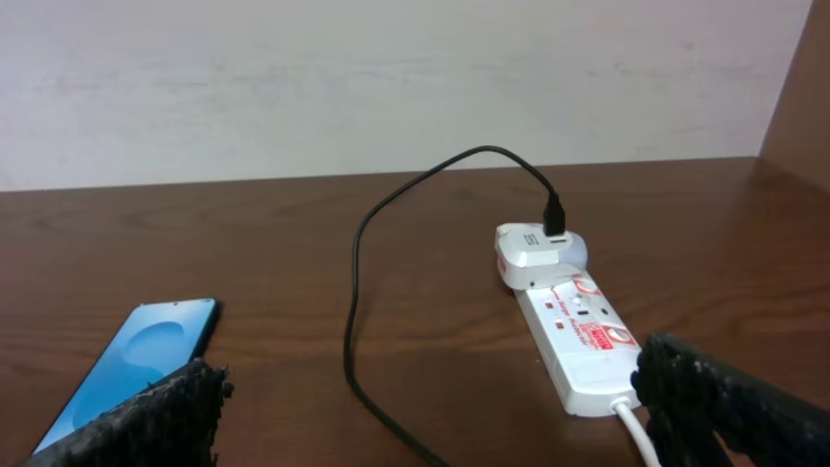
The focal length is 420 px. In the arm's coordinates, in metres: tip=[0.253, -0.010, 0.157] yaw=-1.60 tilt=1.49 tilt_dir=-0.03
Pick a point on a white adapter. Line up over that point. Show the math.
White adapter: pixel (586, 343)
Going straight down, the gripper lands: below the image
Gap right in the image ~ 0.121 m
Gap up in the image ~ 0.152 m
Image right, in the arm's axes = (cos(yaw), sin(yaw)) = (cos(-1.60), sin(-1.60)) = (-0.029, -1.000)
Image up, in the arm's axes = (-sin(yaw), cos(yaw)) = (1.000, -0.029)
Move = gap right * image right + gap up * image up = 0.121 * (-0.029, -1.000) + 0.152 * (1.000, -0.029) = (0.148, -0.125) m
New position = tip + move = (0.253, -0.010) + (0.148, -0.125) = (0.401, -0.135) m
Distance to move = sqrt(0.148**2 + (-0.125)**2) = 0.194 m
Lined up to begin with (within 0.02 m)? 0.194 >= 0.02, so no
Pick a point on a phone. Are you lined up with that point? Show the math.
Phone: pixel (162, 336)
Going straight down, the gripper lands: below the image
Gap right in the image ~ -0.199 m
Gap up in the image ~ 0.182 m
Image right, in the arm's axes = (cos(yaw), sin(yaw)) = (cos(-1.60), sin(-1.60)) = (-0.029, -1.000)
Image up, in the arm's axes = (-sin(yaw), cos(yaw)) = (1.000, -0.029)
Move = gap right * image right + gap up * image up = -0.199 * (-0.029, -1.000) + 0.182 * (1.000, -0.029) = (0.188, 0.194) m
New position = tip + move = (0.253, -0.010) + (0.188, 0.194) = (0.441, 0.184) m
Distance to move = sqrt(0.188**2 + 0.194**2) = 0.270 m
Lined up (within 0.02 m)? 0.270 >= 0.02, so no
